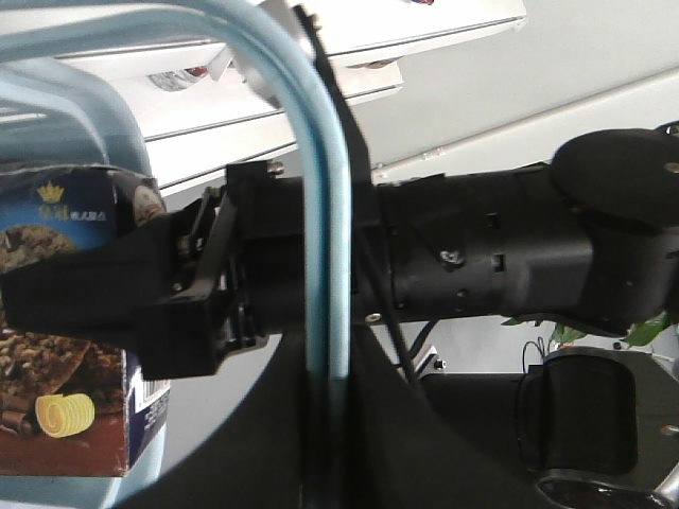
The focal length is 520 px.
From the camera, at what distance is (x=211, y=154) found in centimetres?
99.5

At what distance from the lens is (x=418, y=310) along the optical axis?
20.6 cm

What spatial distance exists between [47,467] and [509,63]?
1.130 meters

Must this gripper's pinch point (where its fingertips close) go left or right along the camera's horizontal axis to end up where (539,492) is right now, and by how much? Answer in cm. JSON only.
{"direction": "right", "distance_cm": 2.5}

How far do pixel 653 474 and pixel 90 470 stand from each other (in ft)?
1.039

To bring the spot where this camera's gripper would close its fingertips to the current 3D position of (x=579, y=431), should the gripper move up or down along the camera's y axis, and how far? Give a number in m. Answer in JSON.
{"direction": "down", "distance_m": 0.100}

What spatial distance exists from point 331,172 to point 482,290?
0.410 feet

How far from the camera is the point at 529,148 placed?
119.0cm

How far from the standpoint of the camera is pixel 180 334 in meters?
0.151

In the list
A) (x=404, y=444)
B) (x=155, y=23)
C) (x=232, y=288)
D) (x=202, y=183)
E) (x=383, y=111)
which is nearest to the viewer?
(x=404, y=444)

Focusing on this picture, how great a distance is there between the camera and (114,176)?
0.788ft

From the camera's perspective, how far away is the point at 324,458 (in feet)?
0.309

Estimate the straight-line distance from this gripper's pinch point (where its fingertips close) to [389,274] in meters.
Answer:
0.083

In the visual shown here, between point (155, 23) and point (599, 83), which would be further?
point (599, 83)

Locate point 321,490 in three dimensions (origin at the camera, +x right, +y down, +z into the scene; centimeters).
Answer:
(-0.1, 4.5, 9.3)

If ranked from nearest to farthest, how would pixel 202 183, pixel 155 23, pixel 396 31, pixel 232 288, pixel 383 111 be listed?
pixel 155 23, pixel 232 288, pixel 396 31, pixel 202 183, pixel 383 111

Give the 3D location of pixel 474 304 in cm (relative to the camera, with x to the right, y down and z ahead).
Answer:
(5.8, 2.8, 20.8)

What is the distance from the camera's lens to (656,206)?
0.192 meters

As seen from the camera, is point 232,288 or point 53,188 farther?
point 53,188

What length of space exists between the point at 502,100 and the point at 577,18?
8.28 inches

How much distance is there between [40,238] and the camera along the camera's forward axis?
23.7 centimetres

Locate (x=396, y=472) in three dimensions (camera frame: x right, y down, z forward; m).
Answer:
(0.008, 0.029, 0.065)

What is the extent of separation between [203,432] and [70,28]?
1.046m

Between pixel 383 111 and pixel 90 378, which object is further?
pixel 383 111

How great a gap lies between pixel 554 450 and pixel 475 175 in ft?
0.745

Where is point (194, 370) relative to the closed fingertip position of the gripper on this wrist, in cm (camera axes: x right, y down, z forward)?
(-3.9, 1.0, 3.4)

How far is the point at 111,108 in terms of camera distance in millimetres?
255
